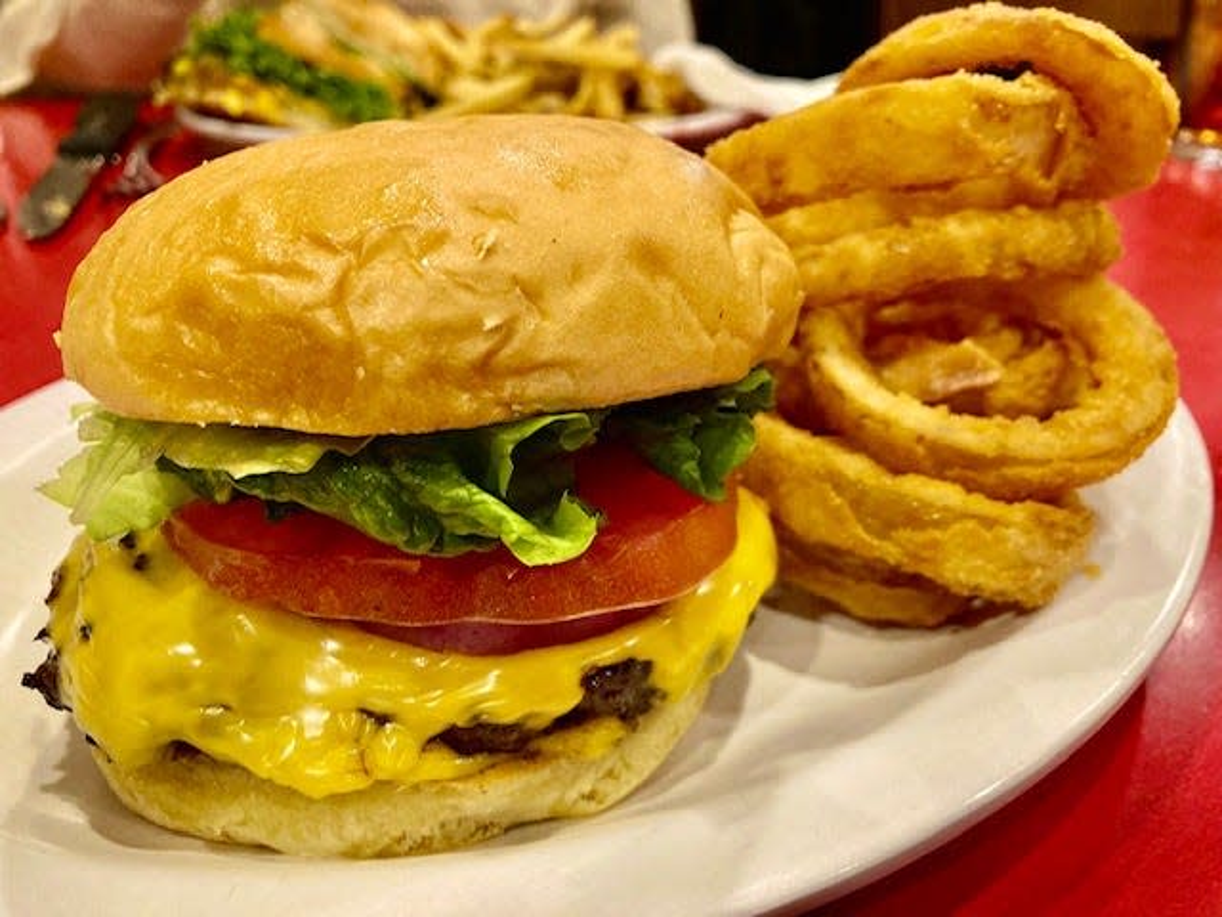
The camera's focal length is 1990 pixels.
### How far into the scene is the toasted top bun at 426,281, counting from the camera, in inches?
11.0 inches.

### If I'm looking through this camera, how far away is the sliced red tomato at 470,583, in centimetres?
29.7 centimetres.

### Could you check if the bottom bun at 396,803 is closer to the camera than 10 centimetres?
No.

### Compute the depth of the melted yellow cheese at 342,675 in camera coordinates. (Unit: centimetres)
29.4 centimetres.

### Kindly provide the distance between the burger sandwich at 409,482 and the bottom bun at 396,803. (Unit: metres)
0.049 metres.

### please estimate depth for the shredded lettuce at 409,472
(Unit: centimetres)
28.6 centimetres.

